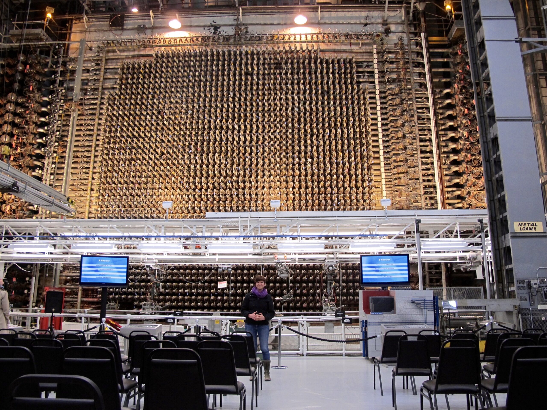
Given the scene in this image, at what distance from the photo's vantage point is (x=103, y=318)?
8047 millimetres

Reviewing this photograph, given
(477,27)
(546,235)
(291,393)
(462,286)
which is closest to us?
(291,393)

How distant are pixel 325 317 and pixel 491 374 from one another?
3.97m

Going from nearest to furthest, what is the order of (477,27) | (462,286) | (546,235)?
(546,235) < (477,27) < (462,286)

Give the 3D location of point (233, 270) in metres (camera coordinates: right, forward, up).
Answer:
(-1.40, 15.16, -2.29)

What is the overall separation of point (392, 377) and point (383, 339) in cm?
233

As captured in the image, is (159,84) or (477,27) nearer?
(477,27)

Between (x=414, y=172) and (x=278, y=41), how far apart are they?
290 inches

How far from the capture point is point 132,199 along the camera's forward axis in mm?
16125

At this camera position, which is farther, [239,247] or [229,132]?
[229,132]

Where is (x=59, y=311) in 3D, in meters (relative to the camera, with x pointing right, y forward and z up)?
(-5.14, 10.43, -2.55)

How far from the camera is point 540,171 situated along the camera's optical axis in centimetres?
1289

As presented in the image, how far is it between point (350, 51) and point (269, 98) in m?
3.79

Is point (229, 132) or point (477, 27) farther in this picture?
point (229, 132)

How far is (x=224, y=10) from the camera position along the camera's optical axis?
697 inches

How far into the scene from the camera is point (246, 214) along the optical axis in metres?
10.5

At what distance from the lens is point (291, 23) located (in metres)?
17.6

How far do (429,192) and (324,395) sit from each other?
1209cm

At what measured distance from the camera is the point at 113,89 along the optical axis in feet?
57.9

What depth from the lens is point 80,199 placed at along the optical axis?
16.5 m

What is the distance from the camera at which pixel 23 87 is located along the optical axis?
17.8 metres

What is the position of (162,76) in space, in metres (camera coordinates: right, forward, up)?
(-4.34, 17.06, 5.05)

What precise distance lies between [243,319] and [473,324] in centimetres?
420
